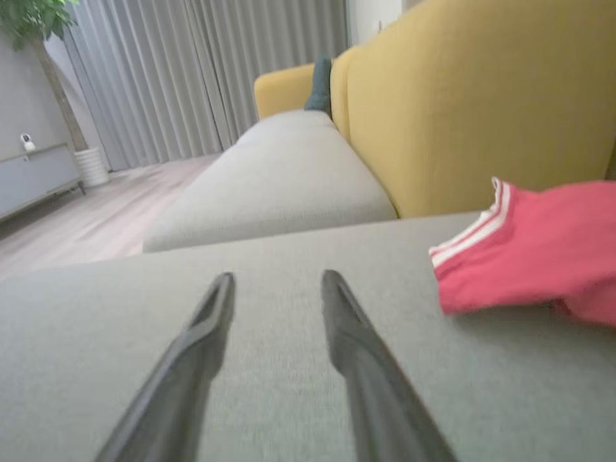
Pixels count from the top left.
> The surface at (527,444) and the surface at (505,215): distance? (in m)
Around 0.192 m.
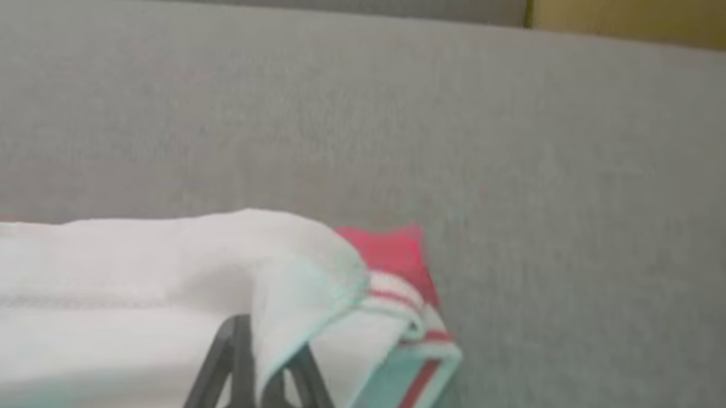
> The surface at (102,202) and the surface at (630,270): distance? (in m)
Around 0.183 m.
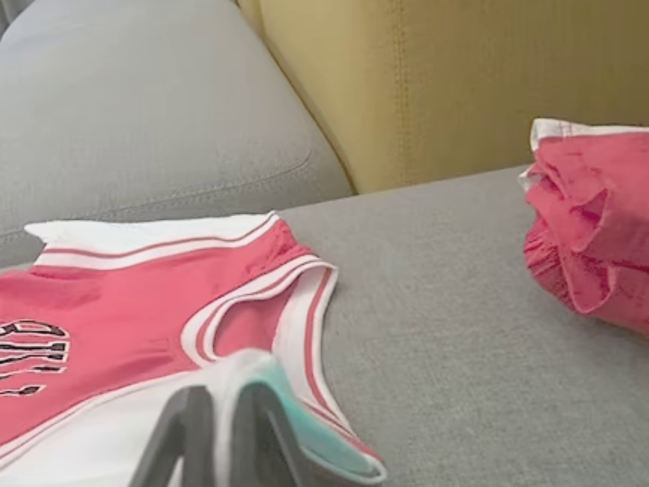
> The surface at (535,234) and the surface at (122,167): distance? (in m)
Around 0.472 m.
